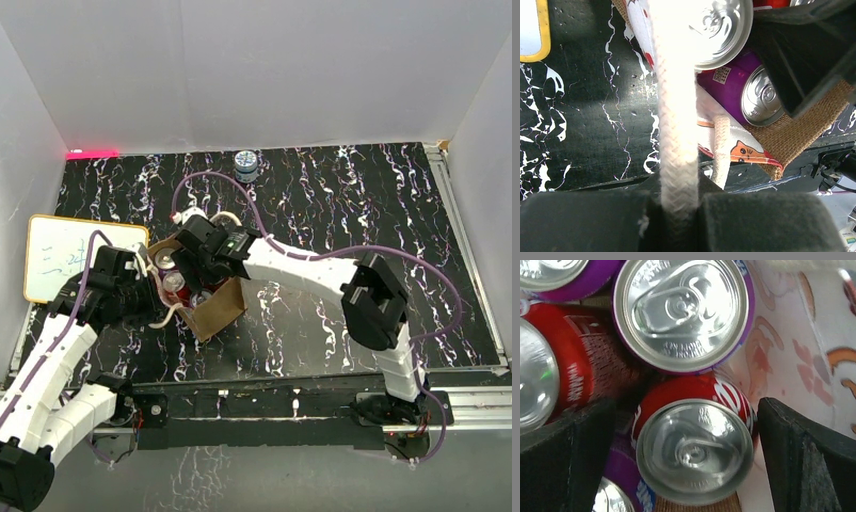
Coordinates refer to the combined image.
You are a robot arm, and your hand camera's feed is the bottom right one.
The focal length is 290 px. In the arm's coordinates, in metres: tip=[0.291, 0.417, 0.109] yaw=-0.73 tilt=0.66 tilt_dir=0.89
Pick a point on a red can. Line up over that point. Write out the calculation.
Red can: pixel (694, 448)
Where the gripper would land: (687, 402)
Gap right in the picture ≈ 0.006 m
Gap up in the picture ≈ -0.014 m
Picture right, in the arm's axes = (cos(yaw), sin(yaw)) = (cos(-0.73), sin(-0.73)) = (0.745, -0.667)
Picture up, in the arm's axes = (-sin(yaw), cos(yaw)) = (0.667, 0.745)
Move = gap right × picture right + gap up × picture up = 0.006 × (0.745, -0.667) + (-0.014) × (0.667, 0.745) = (-0.005, -0.014) m
New position = tip + move = (0.291, 0.417) + (-0.005, -0.014) = (0.286, 0.403) m
Distance to move = √((-0.005)² + (-0.014)²) = 0.015 m
Lined up before moving (within 0.02 m)? 0.015 < 0.02, so yes
